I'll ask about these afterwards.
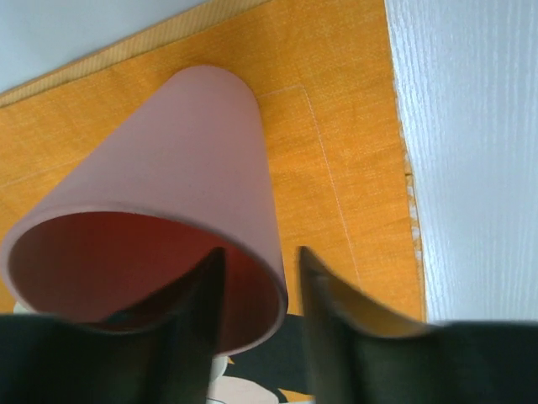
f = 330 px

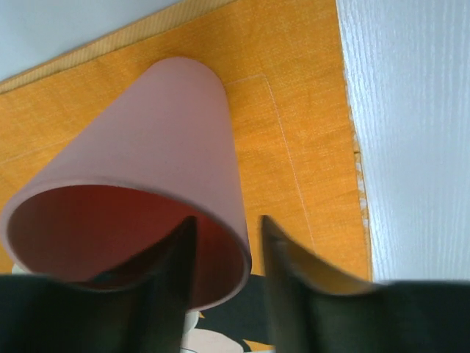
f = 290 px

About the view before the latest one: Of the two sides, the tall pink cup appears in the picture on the left.
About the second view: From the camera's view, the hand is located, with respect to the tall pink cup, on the right.
